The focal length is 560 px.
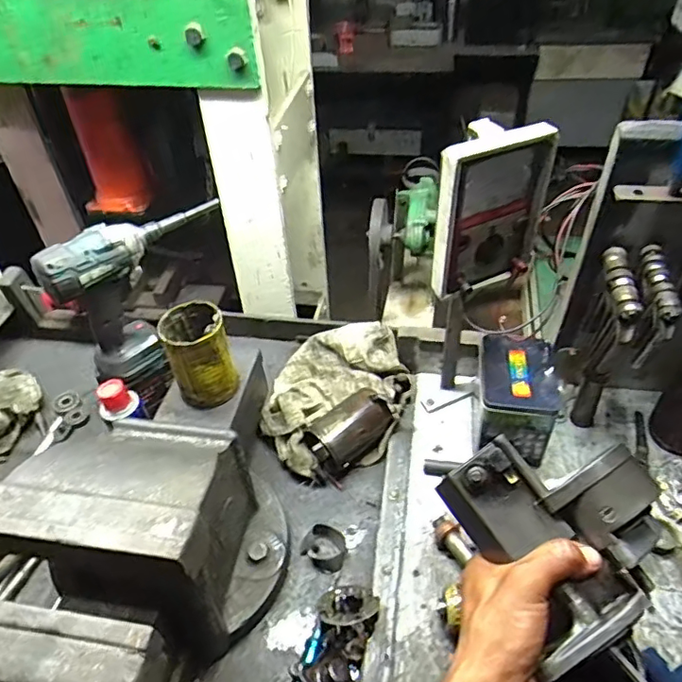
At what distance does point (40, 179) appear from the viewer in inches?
55.62

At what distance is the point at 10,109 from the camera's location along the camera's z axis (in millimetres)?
1296

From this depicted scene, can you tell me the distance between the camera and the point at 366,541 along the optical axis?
73.1cm

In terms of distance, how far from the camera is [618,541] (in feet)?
1.288

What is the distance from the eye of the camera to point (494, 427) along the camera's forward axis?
727mm

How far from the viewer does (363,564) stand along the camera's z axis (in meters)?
0.720

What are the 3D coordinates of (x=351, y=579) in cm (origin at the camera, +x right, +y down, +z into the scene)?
(1.4, 29.7, 69.4)

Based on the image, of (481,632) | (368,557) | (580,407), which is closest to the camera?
(481,632)

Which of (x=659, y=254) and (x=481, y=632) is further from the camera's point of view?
(x=659, y=254)

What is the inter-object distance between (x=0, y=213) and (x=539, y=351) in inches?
62.52

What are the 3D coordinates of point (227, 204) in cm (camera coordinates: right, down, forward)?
(-20.0, -24.0, 97.8)

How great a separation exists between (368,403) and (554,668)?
467 mm

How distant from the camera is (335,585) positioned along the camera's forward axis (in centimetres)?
68.9

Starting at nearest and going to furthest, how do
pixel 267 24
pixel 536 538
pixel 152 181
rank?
pixel 536 538 → pixel 267 24 → pixel 152 181

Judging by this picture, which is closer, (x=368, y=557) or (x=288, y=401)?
(x=368, y=557)

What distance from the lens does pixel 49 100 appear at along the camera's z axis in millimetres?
1053

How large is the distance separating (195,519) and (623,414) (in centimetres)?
64.4

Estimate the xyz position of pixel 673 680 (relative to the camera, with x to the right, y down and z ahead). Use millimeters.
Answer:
(302, 308, 506)

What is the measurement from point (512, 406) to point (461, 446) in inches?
5.42

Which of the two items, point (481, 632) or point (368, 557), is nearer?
point (481, 632)

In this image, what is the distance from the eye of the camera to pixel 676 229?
0.620 m

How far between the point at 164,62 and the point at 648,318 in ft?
2.378

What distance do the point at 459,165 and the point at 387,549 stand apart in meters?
0.463
